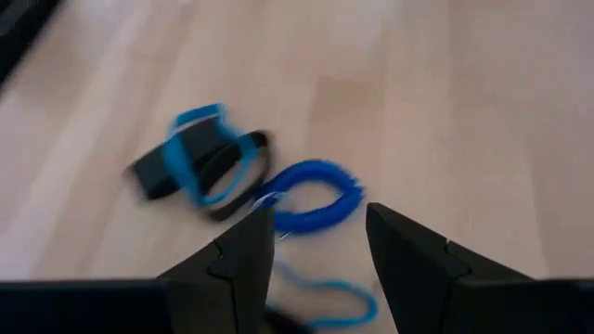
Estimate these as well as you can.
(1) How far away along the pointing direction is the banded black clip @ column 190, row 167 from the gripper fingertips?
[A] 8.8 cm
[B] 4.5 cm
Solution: [B]
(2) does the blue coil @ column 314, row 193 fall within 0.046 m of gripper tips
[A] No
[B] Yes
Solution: [A]
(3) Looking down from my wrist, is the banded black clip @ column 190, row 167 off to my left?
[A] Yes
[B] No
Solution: [A]
